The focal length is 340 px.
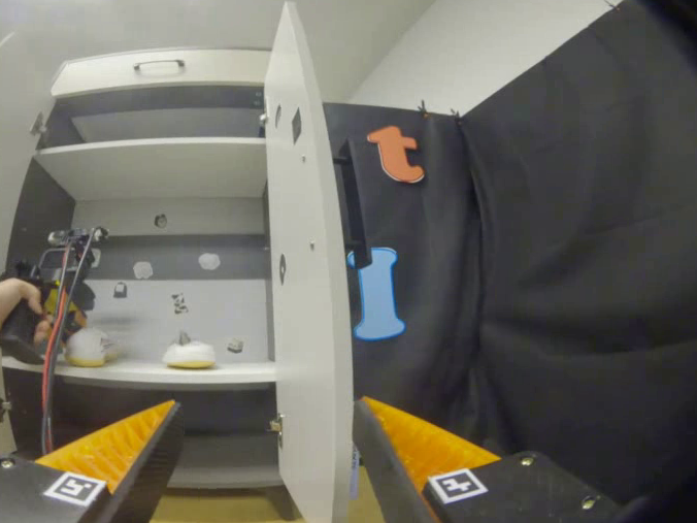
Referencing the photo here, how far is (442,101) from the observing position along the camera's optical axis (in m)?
1.464

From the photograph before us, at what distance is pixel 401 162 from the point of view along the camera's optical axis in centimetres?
116.8

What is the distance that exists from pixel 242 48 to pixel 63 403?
3.398ft

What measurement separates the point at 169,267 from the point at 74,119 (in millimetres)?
488

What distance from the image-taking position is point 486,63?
117.1 cm

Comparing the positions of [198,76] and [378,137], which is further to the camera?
[378,137]

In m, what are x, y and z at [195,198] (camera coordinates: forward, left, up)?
(0.751, 0.378, 0.185)

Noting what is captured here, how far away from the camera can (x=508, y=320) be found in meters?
1.043

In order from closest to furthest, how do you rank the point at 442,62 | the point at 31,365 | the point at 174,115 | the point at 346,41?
the point at 31,365 → the point at 174,115 → the point at 442,62 → the point at 346,41

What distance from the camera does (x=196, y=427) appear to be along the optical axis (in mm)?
567

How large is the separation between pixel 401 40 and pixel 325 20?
0.533 m

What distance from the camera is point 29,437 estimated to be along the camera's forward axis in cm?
29.0

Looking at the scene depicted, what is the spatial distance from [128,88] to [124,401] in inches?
30.16

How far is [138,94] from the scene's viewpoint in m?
0.500

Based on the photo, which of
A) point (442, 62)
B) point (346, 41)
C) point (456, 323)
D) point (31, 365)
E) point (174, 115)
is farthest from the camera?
point (346, 41)

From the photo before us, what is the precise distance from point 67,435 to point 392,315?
0.950m

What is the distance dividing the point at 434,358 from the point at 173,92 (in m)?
1.128

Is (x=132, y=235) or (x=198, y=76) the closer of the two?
(x=198, y=76)

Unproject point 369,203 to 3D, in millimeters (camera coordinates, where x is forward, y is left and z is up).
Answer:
(1097, -76, 218)

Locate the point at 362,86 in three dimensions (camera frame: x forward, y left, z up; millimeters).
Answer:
(2302, -196, 1566)

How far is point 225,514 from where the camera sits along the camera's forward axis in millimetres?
387

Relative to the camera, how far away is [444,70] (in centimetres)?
143.9

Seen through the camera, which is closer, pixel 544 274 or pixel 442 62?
pixel 544 274
